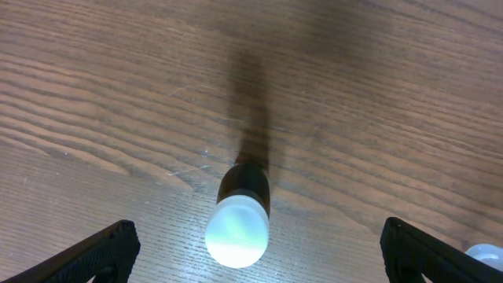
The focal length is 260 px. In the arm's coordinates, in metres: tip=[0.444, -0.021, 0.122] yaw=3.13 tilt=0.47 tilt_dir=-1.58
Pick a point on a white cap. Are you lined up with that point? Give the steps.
White cap: at (236, 238)
Where the gripper would land: (251, 218)
Error right in the image ≈ -0.006 m
Error up in the image ≈ -0.009 m
Image right, in the arm's axes = (cos(yaw), sin(yaw)) = (cos(3.13), sin(3.13)) = (-1.000, 0.012)
Image up, in the arm's axes = (-sin(yaw), cos(yaw)) = (-0.012, -1.000)
Move = error right × image right + error up × image up = -0.006 × (-1.000, 0.012) + (-0.009) × (-0.012, -1.000) = (0.006, 0.009) m
New position = tip + move = (0.444, -0.021) + (0.006, 0.009) = (0.450, -0.012) m
Length of the move = √(0.006² + 0.009²) = 0.011 m
Lined up (within 0.02 m)? 0.011 < 0.02, so yes
